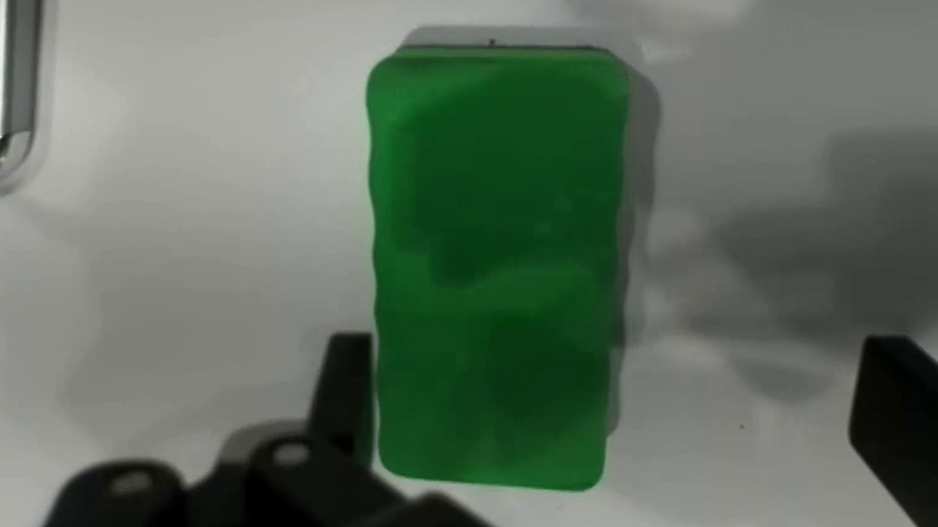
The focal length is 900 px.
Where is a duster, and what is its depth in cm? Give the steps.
Location: (497, 276)
Edges: (375, 266), (620, 269)
Apparent size = sqrt((620 - 375)^2 + (269 - 266)^2) = 245 px
True size: about 5.5 cm
Depth = focal length * true size / apparent size = 900 * 5.5 / 245 = 20.2 cm
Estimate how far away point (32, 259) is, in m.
0.235
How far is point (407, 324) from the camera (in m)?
0.208
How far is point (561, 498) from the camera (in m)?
0.236
